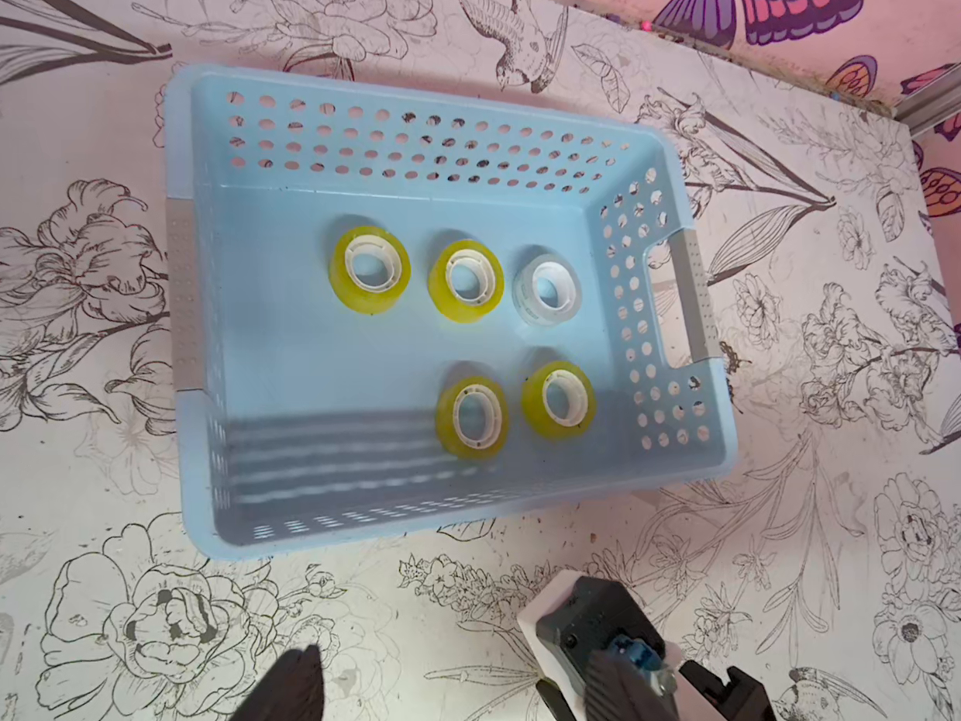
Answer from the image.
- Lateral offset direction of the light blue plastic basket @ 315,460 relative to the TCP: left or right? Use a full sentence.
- From the hand's current position, the light blue plastic basket @ 315,460 is to the left.
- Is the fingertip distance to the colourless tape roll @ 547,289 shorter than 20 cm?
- no
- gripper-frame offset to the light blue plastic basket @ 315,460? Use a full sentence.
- In the end effector's own frame, reaching the light blue plastic basket @ 315,460 takes a move of 8.2 cm to the left, 8.4 cm down and 18.8 cm forward.
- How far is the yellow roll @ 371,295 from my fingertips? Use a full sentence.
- The distance from the fingertips to the yellow roll @ 371,295 is 24.8 cm.
